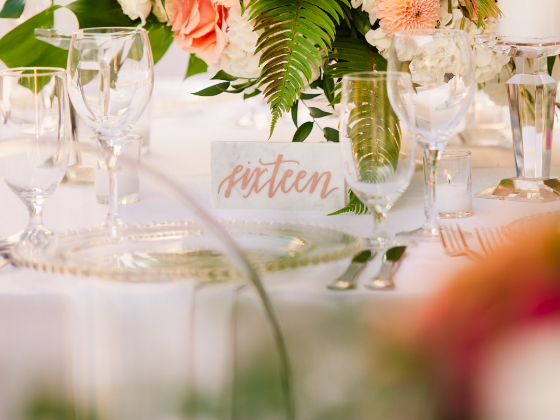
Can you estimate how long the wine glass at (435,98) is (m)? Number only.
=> 0.20
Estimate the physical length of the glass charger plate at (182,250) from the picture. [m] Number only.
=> 0.33
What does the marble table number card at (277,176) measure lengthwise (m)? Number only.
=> 0.14
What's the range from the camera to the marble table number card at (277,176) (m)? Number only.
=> 1.63
